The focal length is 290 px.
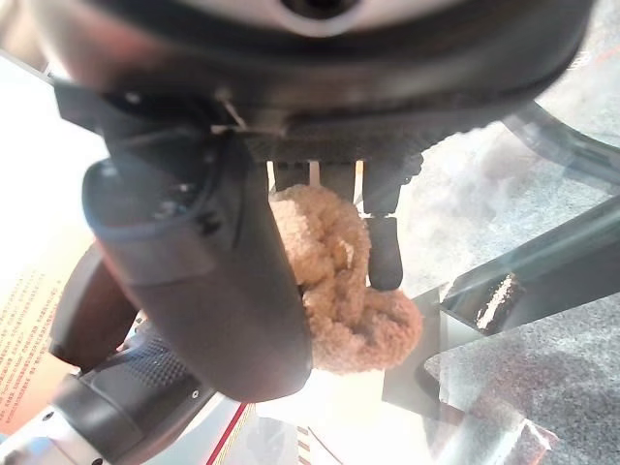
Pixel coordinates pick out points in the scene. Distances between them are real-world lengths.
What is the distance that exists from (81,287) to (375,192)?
0.569 ft

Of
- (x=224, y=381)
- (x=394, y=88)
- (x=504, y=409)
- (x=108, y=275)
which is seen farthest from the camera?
(x=504, y=409)

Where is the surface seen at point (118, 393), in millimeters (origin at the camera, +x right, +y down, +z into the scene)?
(-118, 92, 181)

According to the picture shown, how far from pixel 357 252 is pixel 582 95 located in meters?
0.414

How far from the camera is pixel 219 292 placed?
6.1cm

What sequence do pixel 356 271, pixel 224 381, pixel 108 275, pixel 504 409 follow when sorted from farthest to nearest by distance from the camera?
pixel 504 409 > pixel 108 275 > pixel 356 271 > pixel 224 381

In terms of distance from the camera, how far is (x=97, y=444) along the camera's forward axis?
17.1cm

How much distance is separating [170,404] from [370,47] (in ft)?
0.714

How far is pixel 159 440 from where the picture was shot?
0.188 metres

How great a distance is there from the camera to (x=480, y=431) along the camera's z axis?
255 mm

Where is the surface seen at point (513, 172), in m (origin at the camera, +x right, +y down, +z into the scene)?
(0.259, -0.091, 0.372)

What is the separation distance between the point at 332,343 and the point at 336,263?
2.6 centimetres

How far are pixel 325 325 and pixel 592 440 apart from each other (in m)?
0.227

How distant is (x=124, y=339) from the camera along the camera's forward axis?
198 mm

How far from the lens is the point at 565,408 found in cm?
21.0

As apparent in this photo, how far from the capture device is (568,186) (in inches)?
11.89

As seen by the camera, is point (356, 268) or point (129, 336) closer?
point (356, 268)

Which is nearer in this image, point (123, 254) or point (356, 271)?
point (123, 254)

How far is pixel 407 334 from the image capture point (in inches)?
4.37

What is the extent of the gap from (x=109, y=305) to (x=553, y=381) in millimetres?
323

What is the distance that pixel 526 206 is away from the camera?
33.6 cm

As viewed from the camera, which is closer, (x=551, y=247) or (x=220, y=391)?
(x=220, y=391)

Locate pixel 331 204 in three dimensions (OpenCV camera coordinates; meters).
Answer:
(0.008, -0.013, 0.100)
